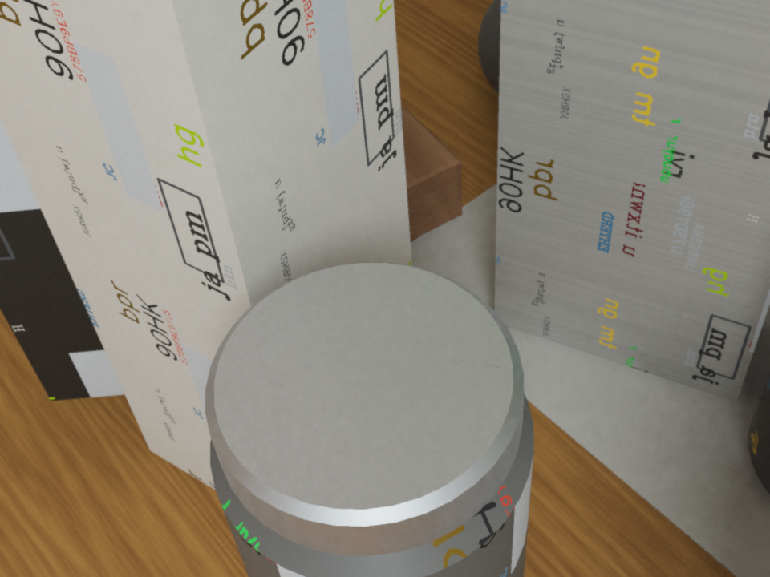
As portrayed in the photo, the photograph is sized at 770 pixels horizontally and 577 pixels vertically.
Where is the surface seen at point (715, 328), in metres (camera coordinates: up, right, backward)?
(-0.013, 0.106, -0.336)

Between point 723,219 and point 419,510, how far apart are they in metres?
0.166

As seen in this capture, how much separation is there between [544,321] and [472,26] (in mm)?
192

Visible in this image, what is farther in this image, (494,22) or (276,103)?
(494,22)

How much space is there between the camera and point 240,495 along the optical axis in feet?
0.618

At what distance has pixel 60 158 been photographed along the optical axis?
0.243 m

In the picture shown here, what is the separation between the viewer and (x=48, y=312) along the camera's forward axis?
0.340 m

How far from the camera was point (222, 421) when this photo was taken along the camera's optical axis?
0.616 ft

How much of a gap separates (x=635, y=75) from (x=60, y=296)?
18.9 centimetres

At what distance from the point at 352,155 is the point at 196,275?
4.7 cm

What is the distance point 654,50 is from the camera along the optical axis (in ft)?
0.887

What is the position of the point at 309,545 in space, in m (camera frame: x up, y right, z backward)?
(-0.045, -0.013, -0.184)

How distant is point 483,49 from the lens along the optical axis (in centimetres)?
43.8

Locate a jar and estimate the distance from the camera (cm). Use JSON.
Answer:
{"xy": [372, 429], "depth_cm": 18.5}

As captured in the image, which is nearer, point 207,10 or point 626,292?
point 207,10

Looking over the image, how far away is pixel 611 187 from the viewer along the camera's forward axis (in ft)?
1.023

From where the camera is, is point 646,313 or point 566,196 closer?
point 566,196

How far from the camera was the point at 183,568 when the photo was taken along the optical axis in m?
0.333
